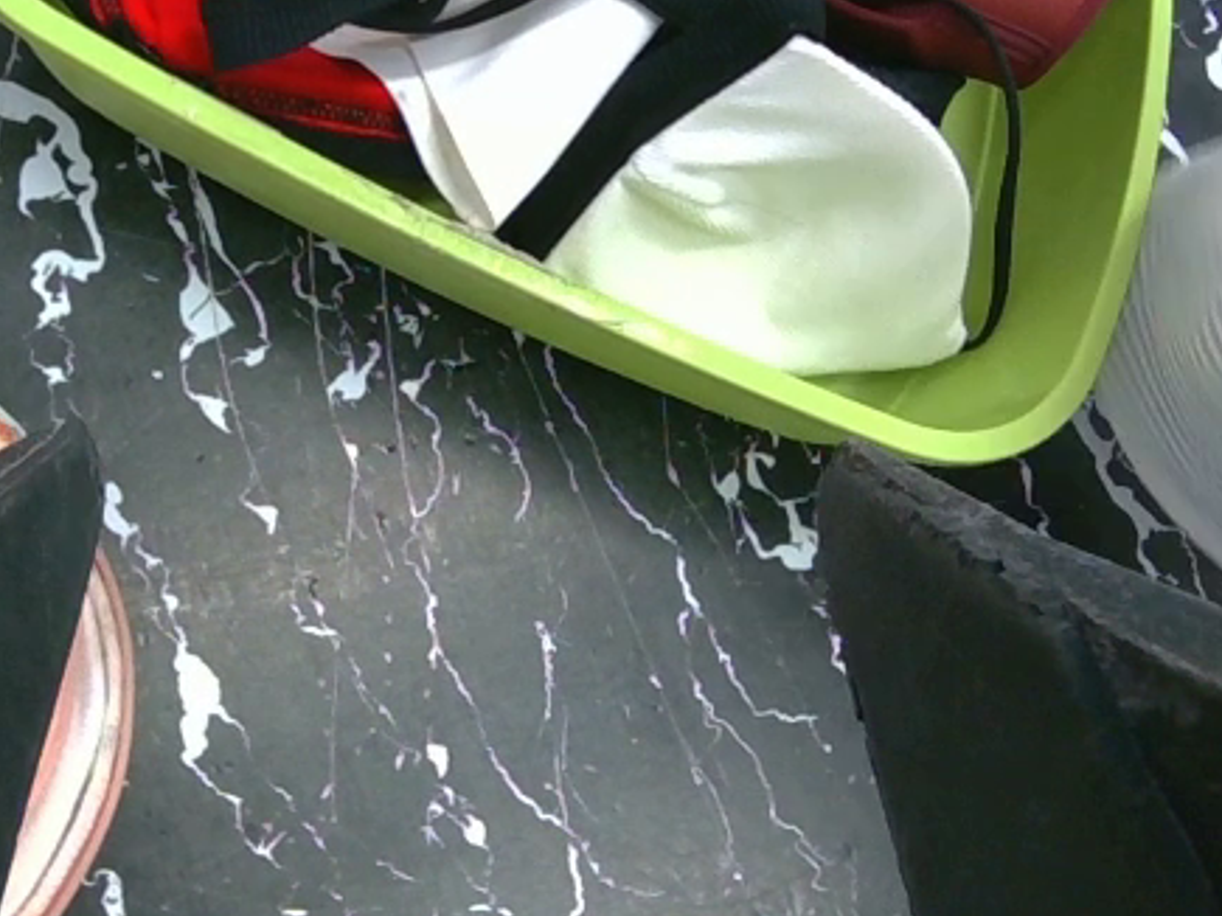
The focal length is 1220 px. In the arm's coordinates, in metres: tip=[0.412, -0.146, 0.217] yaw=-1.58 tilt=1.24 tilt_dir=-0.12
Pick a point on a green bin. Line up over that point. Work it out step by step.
Green bin: pixel (1091, 259)
Going straight down, the gripper lands at: (244, 623)
Error right in the picture ≈ 0.235 m
Error up in the picture ≈ 0.104 m
Picture right, in the arm's axes = (cos(yaw), sin(yaw)) = (cos(-1.58), sin(-1.58)) = (-0.009, -1.000)
Picture up, in the arm's axes = (-sin(yaw), cos(yaw)) = (1.000, -0.009)
Move = error right × picture right + error up × picture up = 0.235 × (-0.009, -1.000) + 0.104 × (1.000, -0.009) = (0.102, -0.236) m
Goal = tip + move = (0.412, -0.146) + (0.102, -0.236) = (0.514, -0.382) m
Distance to move = √(0.102² + (-0.236)²) = 0.257 m
Already lined up (within 0.02 m)? 0.257 ≥ 0.02, so no
